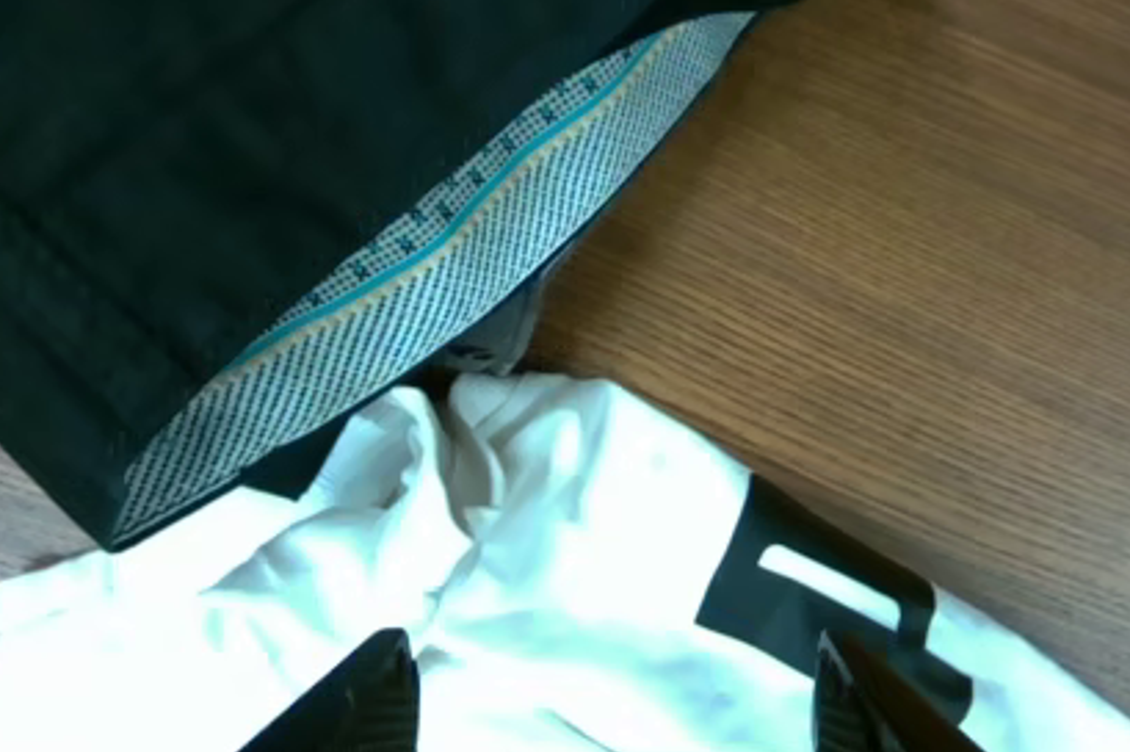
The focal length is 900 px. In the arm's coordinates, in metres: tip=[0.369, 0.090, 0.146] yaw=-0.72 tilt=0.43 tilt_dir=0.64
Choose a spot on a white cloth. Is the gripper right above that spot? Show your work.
White cloth: at (506, 529)
Going straight down, the gripper lands at: (567, 459)
Gap right in the picture ≈ -0.016 m
Gap up in the picture ≈ -0.018 m
Picture right, in the arm's axes = (cos(yaw), sin(yaw)) = (cos(-0.72), sin(-0.72)) = (0.752, -0.659)
Picture up, in the arm's axes = (-sin(yaw), cos(yaw)) = (0.659, 0.752)
Move = gap right × picture right + gap up × picture up = -0.016 × (0.752, -0.659) + (-0.018) × (0.659, 0.752) = (-0.024, -0.003) m
Goal = tip + move = (0.369, 0.090) + (-0.024, -0.003) = (0.345, 0.087) m
Length of the move = √((-0.024)² + (-0.003)²) = 0.024 m
Lined up (within 0.02 m)? 0.024 ≥ 0.02, so no
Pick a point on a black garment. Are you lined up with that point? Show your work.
Black garment: at (120, 73)
Going straight down, the gripper lands at: (567, 459)
Gap right in the picture ≈ -0.073 m
Gap up in the picture ≈ 0.076 m
Picture right, in the arm's axes = (cos(yaw), sin(yaw)) = (cos(-0.72), sin(-0.72)) = (0.752, -0.659)
Picture up, in the arm's axes = (-sin(yaw), cos(yaw)) = (0.659, 0.752)
Move = gap right × picture right + gap up × picture up = -0.073 × (0.752, -0.659) + 0.076 × (0.659, 0.752) = (-0.005, 0.105) m
Goal = tip + move = (0.369, 0.090) + (-0.005, 0.105) = (0.364, 0.195) m
Length of the move = √((-0.005)² + 0.105²) = 0.105 m
Lined up (within 0.02 m)? 0.105 ≥ 0.02, so no
